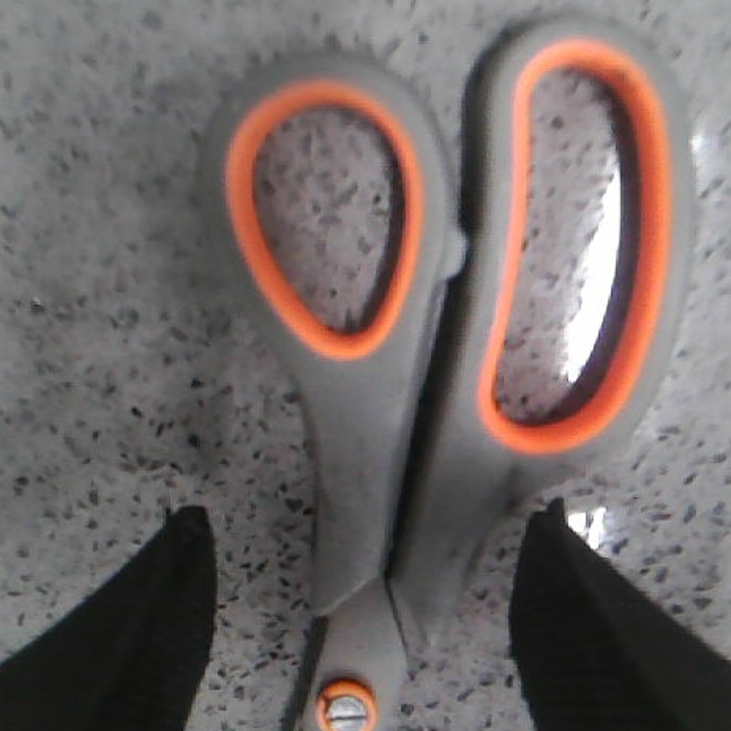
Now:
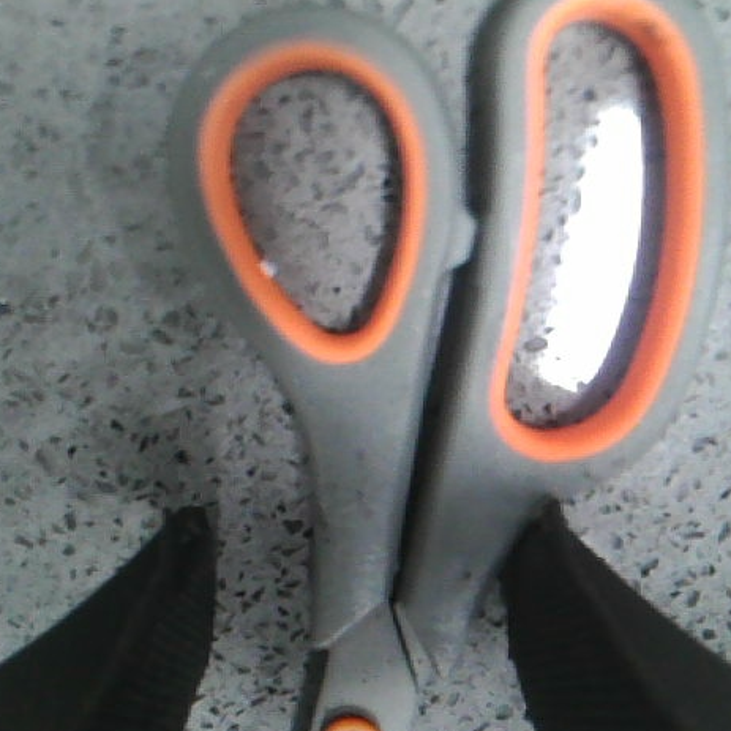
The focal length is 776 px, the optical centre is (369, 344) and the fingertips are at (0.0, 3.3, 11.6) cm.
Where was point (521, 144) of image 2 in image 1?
[509, 173]
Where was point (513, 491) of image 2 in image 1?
[498, 479]
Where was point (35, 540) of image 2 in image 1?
[62, 515]
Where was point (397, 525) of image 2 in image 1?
[393, 506]
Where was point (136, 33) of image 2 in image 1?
[157, 70]
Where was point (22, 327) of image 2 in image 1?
[54, 324]
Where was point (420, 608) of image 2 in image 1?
[412, 583]
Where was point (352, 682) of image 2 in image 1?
[349, 648]
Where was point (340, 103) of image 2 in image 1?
[336, 130]
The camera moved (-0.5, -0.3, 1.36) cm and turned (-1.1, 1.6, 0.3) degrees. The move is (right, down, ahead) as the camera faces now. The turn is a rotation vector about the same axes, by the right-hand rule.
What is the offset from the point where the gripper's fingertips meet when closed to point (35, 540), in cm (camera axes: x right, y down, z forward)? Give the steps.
Match in image 1: (62, 515)
Lens distortion: small
Corrected for the turn = (62, 515) rotated by (1.1, -1.6, -0.3) degrees = (39, 503)
Disparity in y = 503 - 540 = -37 px
Pixels from centre = 503 - 344 = 159 px
Depth = (focal length × move down - pixels from centre × move ahead) / disparity = (776 × (-0.3) - 159 × 1.36) / (-37) = (-232.8 - 216.24) / (-37) = -449.04 / (-37) = 12.1 cm
Right of the camera = (x - centre x) × depth / focal length = (35 - 369) × 12.1 / 776 = -5.2 cm
Down from the camera = (y - centre y) × depth / focal length = (540 - 344) × 12.1 / 776 = 3.1 cm
From the fingertips = (right, down, depth) - fingertips = (-5.2, 3.1, 12.1) - (0.0, 3.3, 11.6) = (-5.2, -0.2, 0.5) cm
If I closed now, would that point be between the fingertips? no
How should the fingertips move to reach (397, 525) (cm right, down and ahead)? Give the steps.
Match in image 1: (393, 506)
Lens distortion: small
Corrected for the turn = (393, 506) rotated by (1.1, -1.6, -0.3) degrees = (372, 490)
Disparity in y = 490 - 525 = -35 px
Pixels from centre = 490 - 344 = 146 px
Depth = (focal length × move down - pixels from centre × move ahead) / disparity = (776 × (-0.3) - 146 × 1.36) / (-35) = (-232.8 - 198.56) / (-35) = -431.36 / (-35) = 12.3 cm
Right of the camera = (x - centre x) × depth / focal length = (397 - 369) × 12.3 / 776 = 0.4 cm
Down from the camera = (y - centre y) × depth / focal length = (525 - 344) × 12.3 / 776 = 2.9 cm
From the fingertips = (right, down, depth) - fingertips = (0.4, 2.9, 12.3) - (0.0, 3.3, 11.6) = (0.4, -0.4, 0.7) cm
If I closed now, would that point be between the fingertips? maybe
